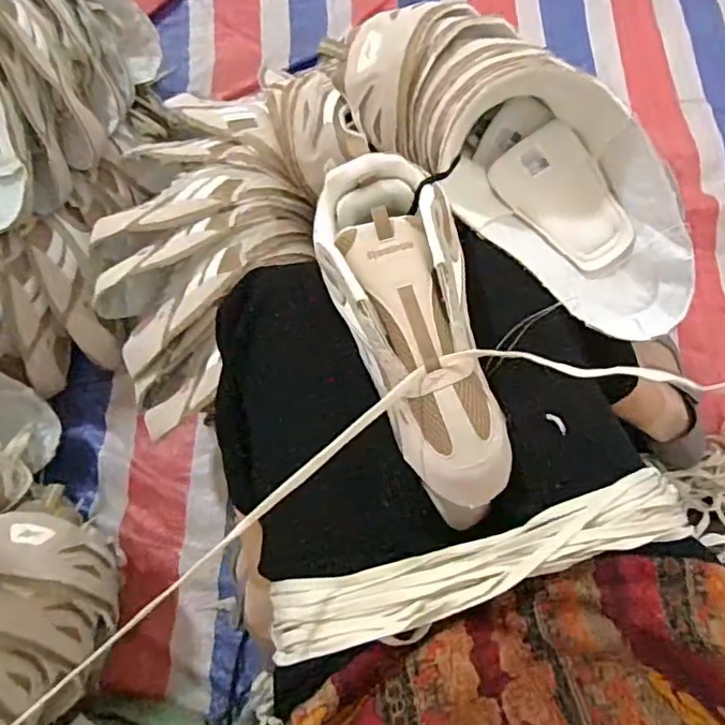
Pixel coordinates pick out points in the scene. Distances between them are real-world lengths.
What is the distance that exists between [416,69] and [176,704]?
2.278 ft

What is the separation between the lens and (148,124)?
80.1 cm

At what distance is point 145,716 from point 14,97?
0.666m

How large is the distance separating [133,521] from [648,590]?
58.5 cm

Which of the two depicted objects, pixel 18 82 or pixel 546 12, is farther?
pixel 546 12

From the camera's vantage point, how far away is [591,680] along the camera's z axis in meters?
0.299

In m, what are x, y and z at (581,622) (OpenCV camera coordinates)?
(0.139, 0.163, 0.370)

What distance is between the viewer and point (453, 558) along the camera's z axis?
41.6 cm

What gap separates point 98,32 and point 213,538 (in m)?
0.629

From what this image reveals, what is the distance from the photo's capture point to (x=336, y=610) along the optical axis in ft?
1.315

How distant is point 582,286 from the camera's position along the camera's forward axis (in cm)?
50.5

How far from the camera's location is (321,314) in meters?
0.497

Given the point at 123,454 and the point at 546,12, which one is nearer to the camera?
the point at 123,454

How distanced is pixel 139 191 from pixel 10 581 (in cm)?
45.9

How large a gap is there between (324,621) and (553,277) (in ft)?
1.045

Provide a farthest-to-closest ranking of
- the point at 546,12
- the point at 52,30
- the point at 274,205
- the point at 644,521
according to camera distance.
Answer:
the point at 546,12 → the point at 52,30 → the point at 274,205 → the point at 644,521

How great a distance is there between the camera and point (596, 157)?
501 millimetres

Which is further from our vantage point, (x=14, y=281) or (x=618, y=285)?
(x=14, y=281)

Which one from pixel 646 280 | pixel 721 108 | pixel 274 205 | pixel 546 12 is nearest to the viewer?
pixel 646 280

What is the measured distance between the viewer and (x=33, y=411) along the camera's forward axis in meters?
0.724

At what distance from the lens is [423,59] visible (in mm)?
489

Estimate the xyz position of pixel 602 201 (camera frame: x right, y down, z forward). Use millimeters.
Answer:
(214, -144, 509)

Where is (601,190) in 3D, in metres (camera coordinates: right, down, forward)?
(0.213, -0.153, 0.507)
